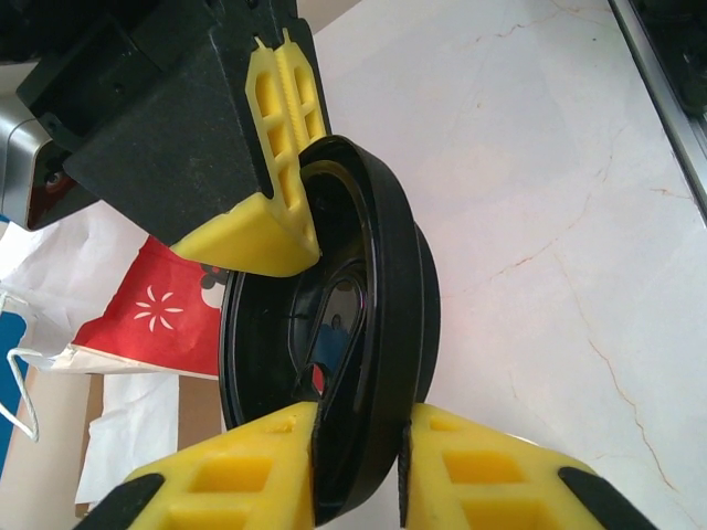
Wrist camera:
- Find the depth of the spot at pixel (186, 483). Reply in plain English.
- Roughly 2.4 inches from the viewpoint.
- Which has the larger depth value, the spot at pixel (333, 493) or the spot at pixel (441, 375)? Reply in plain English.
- The spot at pixel (441, 375).
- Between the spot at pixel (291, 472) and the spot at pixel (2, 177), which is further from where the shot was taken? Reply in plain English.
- The spot at pixel (2, 177) is further.
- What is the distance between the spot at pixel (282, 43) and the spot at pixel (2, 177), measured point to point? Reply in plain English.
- My estimate is 4.1 inches.
